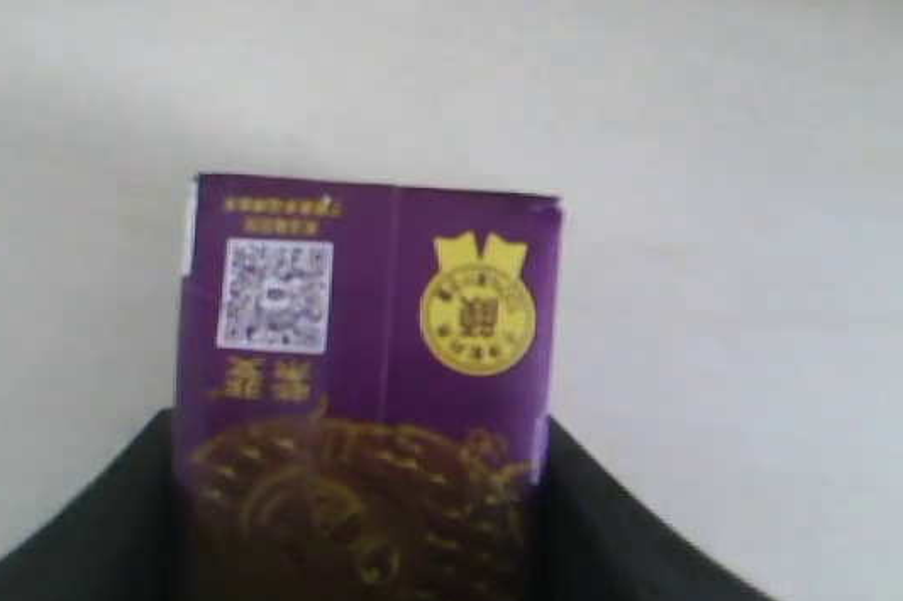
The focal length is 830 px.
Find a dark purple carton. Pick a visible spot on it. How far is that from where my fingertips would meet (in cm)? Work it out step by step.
Where the fingertips would meet: pixel (354, 468), depth ≈ 12.0 cm
Dark purple carton: pixel (366, 324), depth ≈ 9.0 cm
Ahead = object depth − fingertip depth = 9.0 − 12.0 = -3.0 cm
Right of the fingertips ≈ 0.1 cm
Down from the fingertips ≈ -2.4 cm
Distance = √(ahead² + right² + down²) = √((-3.0)² + 0.1² + (-2.4)²) = 3.8 cm
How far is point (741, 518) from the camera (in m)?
0.140
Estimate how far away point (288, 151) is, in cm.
14.3
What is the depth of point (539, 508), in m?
0.092
